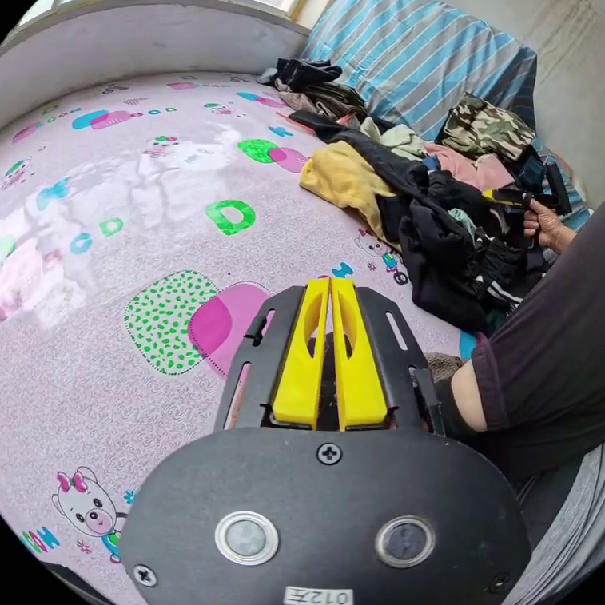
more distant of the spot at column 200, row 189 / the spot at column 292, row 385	the spot at column 200, row 189
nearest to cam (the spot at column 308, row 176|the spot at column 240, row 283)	the spot at column 240, row 283
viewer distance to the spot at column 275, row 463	49 mm
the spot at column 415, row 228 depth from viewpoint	532 mm
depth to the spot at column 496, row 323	589 mm
